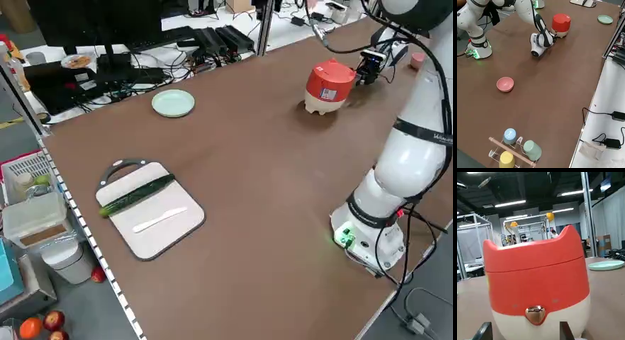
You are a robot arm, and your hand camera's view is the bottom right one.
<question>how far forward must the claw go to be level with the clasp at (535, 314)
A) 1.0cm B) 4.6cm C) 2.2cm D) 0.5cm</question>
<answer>B) 4.6cm</answer>
